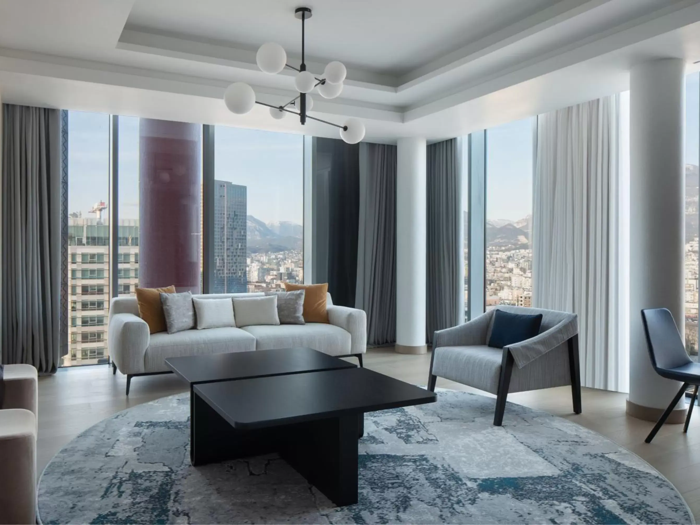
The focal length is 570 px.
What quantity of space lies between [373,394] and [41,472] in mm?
1696

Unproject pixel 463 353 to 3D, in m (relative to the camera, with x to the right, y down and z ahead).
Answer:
(0.82, 0.65, 4.07)

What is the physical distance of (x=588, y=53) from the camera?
3773mm

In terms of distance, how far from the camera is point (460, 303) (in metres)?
6.46

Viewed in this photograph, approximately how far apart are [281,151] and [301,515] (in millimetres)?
4755

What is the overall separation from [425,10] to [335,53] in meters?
1.05

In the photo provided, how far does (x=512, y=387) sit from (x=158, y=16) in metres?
3.53

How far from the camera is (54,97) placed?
470 cm

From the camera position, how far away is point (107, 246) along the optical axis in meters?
5.59

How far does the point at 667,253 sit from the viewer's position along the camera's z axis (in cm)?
379

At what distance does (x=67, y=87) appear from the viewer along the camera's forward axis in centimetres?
440

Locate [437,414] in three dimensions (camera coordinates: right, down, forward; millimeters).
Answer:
(604, 1044, 3894)

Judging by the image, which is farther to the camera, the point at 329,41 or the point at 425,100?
the point at 425,100

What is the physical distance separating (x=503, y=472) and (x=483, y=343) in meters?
1.72

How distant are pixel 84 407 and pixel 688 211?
464 centimetres

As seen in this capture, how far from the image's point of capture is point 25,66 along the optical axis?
4.05 m

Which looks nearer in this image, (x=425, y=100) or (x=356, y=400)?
(x=356, y=400)

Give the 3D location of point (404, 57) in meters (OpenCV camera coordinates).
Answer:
(0.46, -1.75, 4.84)

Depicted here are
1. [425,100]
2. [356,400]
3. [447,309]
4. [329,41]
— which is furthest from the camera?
[447,309]

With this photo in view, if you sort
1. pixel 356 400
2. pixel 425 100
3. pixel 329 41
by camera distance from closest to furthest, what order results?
1. pixel 356 400
2. pixel 329 41
3. pixel 425 100

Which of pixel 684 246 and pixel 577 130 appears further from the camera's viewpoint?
pixel 577 130

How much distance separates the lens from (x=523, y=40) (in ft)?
12.9

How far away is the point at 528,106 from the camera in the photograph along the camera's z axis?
16.2ft
